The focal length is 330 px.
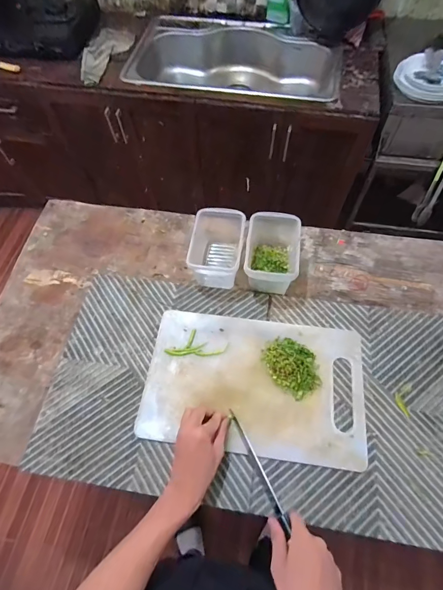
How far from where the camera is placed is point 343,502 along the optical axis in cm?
52.3

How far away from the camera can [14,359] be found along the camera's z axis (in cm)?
67.1

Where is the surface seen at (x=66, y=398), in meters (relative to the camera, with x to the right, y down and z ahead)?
(-0.291, 0.195, 0.621)

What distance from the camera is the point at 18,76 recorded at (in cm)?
137.8

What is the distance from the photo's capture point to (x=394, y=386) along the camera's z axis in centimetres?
60.7

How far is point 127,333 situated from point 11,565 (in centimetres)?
126.7

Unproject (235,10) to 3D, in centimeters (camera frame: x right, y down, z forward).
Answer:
(6.3, -124.7, 144.6)

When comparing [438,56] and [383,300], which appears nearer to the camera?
[383,300]

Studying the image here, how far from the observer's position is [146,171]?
1.590 m

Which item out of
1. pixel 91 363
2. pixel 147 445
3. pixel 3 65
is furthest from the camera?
pixel 3 65

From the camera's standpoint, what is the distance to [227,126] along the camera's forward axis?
4.432ft

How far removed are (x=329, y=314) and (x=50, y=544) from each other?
1.423 m

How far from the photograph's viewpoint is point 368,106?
3.824 ft

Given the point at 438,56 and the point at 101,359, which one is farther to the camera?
the point at 438,56

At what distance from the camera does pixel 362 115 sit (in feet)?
3.706

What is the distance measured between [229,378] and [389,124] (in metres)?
1.096

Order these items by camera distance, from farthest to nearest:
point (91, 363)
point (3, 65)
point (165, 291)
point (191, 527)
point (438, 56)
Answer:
point (3, 65) > point (438, 56) > point (165, 291) > point (91, 363) > point (191, 527)

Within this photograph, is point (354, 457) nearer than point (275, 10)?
Yes

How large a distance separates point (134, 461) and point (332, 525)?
334mm

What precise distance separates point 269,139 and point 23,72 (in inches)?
41.56

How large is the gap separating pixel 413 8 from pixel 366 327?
1.488m

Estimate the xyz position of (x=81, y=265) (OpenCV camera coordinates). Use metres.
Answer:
(-0.327, -0.068, 0.768)

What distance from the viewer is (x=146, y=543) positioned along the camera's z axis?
0.429 metres
